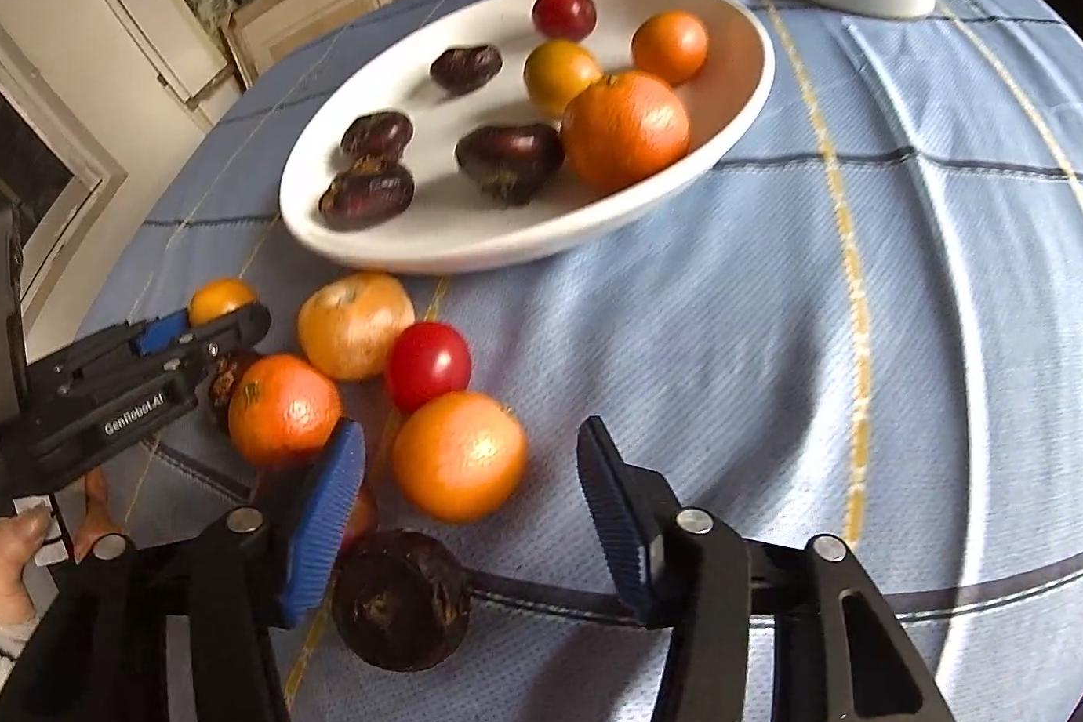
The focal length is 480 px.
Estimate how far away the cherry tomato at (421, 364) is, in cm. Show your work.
True size ~ 3.0 cm
Endpoints: (384, 382), (467, 343)
Apparent size = sqrt((467 - 384)**2 + (382 - 343)**2) = 92 px
Depth = focal length * true size / apparent size = 480 * 3.0 / 92 = 15.7 cm
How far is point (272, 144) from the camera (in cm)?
39.2
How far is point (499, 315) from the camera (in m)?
0.176
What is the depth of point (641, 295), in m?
0.156
